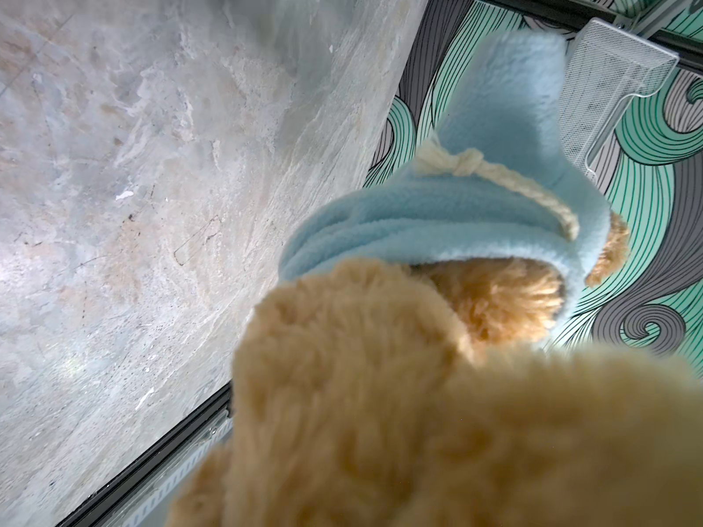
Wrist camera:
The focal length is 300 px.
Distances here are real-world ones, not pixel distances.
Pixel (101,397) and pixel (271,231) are 9.0 inches apart.
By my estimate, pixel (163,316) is 11.2 inches from the camera.
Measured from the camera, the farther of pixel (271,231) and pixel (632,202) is pixel (632,202).
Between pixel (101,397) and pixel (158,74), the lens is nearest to pixel (158,74).
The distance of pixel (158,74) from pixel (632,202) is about 32.1 inches.
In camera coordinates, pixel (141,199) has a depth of 8.6 inches.
